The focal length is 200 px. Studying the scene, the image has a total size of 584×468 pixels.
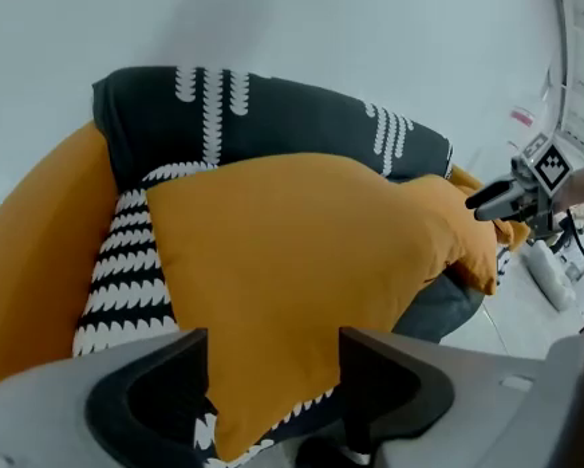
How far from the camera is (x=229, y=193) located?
0.282 meters

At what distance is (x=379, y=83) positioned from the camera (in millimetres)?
624

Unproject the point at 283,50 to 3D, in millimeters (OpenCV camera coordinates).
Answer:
(-17, -515, 448)

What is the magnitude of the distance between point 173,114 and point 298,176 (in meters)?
0.351

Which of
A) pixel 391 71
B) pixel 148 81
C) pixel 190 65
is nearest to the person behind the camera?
pixel 148 81

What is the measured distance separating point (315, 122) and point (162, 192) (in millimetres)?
472

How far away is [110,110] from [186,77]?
19.3 cm

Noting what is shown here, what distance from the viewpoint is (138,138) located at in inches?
14.68

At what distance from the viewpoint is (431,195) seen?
519 millimetres

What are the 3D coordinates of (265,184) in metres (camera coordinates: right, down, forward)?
(-0.039, -0.075, 0.298)

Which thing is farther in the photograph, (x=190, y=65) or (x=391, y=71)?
(x=391, y=71)

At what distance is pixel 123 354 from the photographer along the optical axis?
0.179ft

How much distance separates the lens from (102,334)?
0.175 meters

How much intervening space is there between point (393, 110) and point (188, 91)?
0.776 metres

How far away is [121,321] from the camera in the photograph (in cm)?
19.9

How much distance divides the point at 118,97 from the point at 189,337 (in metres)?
0.548

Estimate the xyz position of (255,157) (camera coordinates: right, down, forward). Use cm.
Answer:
(-10.0, -21.1, 52.8)

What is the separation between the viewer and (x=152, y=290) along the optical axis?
0.250 metres

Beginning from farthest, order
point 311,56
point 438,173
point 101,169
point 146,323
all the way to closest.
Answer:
point 438,173 → point 311,56 → point 101,169 → point 146,323

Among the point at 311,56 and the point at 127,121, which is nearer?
the point at 127,121

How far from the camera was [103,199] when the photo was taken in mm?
308

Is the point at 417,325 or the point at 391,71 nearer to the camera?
the point at 417,325

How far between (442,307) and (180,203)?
53.5 cm
